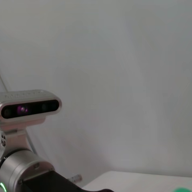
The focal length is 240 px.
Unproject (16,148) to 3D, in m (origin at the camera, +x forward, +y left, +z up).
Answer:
(0.308, 0.101, -0.067)

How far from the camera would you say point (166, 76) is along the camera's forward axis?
572mm

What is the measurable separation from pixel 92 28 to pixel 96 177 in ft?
1.90

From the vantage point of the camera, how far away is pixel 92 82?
2.506ft

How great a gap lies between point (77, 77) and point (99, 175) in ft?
1.29

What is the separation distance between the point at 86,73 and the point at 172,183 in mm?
399

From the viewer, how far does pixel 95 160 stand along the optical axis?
3.011ft

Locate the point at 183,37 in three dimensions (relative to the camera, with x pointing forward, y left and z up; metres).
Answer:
(0.510, -0.181, 0.121)

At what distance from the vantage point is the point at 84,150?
947 mm

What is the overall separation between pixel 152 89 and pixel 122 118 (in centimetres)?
15.3

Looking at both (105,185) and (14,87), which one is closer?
(105,185)

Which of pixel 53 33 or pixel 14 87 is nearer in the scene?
pixel 53 33

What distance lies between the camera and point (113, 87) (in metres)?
0.71

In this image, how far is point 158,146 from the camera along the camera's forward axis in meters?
0.67

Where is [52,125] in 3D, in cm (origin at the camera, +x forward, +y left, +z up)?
(105.4, 19.1, -12.8)

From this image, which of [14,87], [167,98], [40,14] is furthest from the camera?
[14,87]

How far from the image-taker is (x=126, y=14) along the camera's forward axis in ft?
1.92

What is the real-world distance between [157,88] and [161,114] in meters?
0.07

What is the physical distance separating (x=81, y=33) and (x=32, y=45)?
283 mm

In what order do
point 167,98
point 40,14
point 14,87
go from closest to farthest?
point 167,98 → point 40,14 → point 14,87

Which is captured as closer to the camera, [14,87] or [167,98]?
[167,98]

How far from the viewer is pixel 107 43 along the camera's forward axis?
0.66 m

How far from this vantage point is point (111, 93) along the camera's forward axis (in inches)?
28.50
